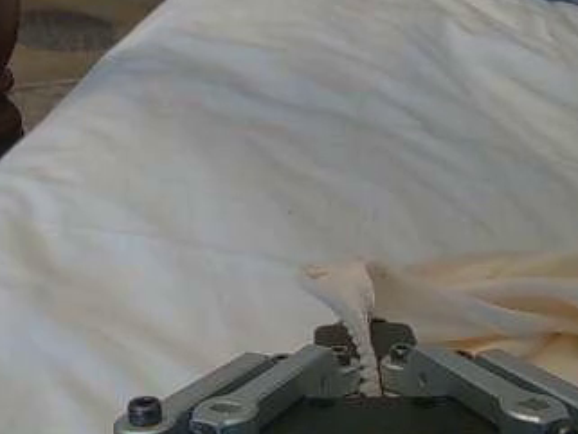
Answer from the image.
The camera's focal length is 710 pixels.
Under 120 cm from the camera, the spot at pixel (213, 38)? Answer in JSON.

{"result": true}

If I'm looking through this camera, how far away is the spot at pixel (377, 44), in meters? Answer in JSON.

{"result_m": 0.687}

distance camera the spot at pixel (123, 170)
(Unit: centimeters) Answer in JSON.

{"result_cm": 42.4}

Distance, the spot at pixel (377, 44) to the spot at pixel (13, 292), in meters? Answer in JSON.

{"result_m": 0.467}

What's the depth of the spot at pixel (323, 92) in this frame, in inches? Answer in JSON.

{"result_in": 22.3}

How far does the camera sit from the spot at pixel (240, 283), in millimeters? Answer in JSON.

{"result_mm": 353}

